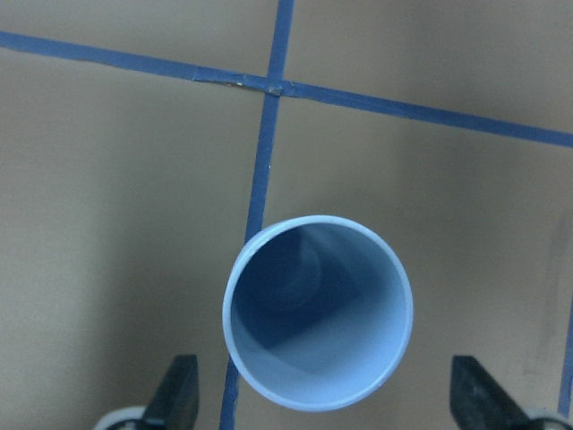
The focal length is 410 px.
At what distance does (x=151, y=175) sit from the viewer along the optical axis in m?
0.268

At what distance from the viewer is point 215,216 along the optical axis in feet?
0.901

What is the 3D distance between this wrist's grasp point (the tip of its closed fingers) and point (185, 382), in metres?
0.055

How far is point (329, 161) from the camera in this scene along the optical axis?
0.937 feet

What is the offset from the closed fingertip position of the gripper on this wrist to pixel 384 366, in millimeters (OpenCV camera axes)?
(32, 12, 30)

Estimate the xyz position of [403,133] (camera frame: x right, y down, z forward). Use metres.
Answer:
(0.080, -0.057, 0.293)

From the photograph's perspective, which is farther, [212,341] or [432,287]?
[432,287]

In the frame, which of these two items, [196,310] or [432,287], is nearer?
[196,310]

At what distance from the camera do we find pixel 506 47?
305 millimetres

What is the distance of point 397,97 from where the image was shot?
0.959 ft

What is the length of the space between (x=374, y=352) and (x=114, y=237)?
17.5 cm

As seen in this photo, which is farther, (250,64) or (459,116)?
(459,116)

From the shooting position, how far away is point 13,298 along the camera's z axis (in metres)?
0.257

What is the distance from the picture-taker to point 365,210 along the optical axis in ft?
0.950

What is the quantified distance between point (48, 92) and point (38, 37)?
35 millimetres

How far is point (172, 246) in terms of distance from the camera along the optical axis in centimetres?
27.1

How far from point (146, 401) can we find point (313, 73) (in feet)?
0.804

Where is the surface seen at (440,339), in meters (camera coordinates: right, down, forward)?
(0.109, 0.091, 0.300)

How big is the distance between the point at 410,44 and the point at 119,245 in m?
0.242

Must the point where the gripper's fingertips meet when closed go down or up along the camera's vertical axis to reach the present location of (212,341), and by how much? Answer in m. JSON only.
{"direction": "down", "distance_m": 0.026}

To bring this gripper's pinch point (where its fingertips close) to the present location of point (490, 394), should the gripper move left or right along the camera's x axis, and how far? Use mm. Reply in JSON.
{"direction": "right", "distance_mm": 45}

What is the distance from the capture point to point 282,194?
0.281m

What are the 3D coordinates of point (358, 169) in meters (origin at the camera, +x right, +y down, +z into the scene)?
(0.047, -0.031, 0.289)

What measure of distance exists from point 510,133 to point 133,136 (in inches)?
10.48

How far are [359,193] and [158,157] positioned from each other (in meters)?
0.137
